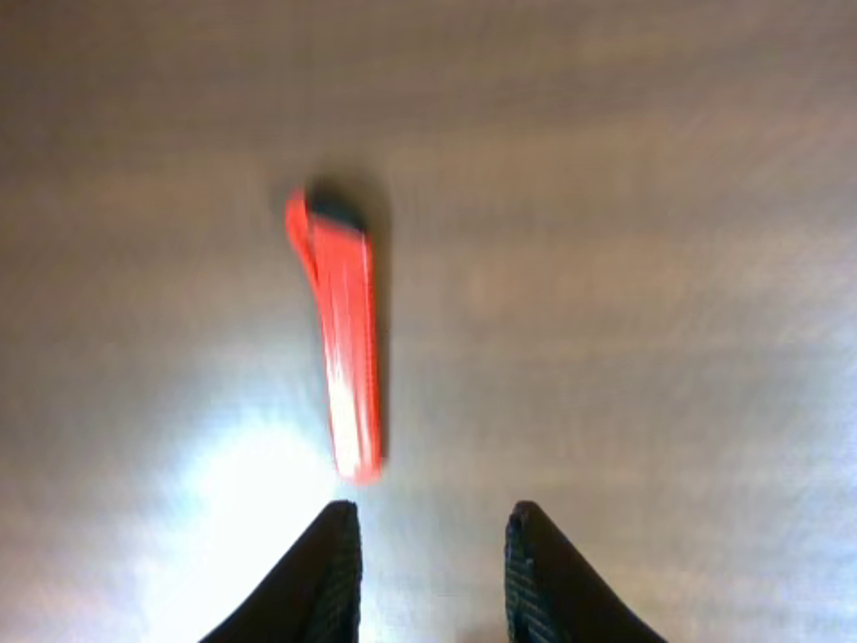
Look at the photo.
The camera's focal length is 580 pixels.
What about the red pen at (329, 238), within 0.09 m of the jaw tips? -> nope
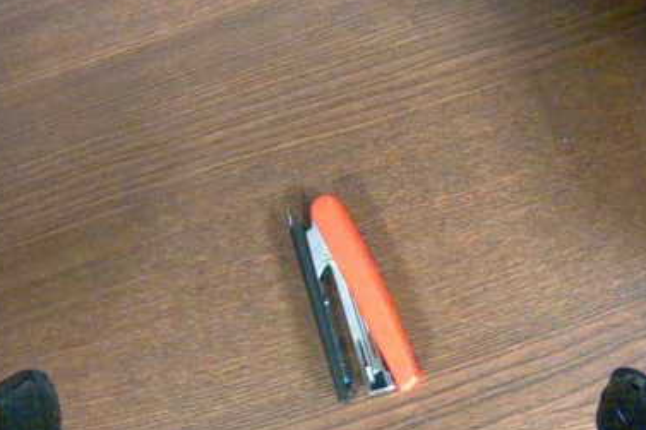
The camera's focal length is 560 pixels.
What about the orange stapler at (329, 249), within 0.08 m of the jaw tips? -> nope
